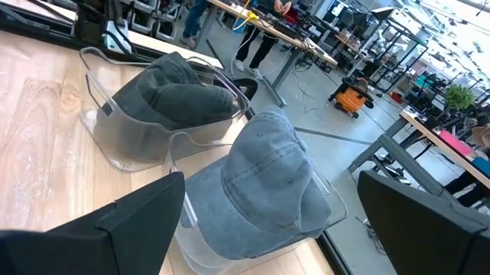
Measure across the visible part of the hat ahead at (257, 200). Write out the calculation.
True size: about 14.3 cm
Edges: (234, 142), (276, 248)
Apparent size = sqrt((276 - 234)^2 + (248 - 142)^2) = 114 px
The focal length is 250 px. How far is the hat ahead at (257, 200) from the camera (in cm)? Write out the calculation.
Depth = focal length * true size / apparent size = 250 * 14.3 / 114 = 31.4 cm
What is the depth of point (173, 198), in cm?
9.4
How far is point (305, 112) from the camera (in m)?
3.12
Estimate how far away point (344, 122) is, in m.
3.60
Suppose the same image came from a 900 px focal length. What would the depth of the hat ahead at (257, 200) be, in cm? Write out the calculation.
Depth = focal length * true size / apparent size = 900 * 14.3 / 114 = 112.9 cm
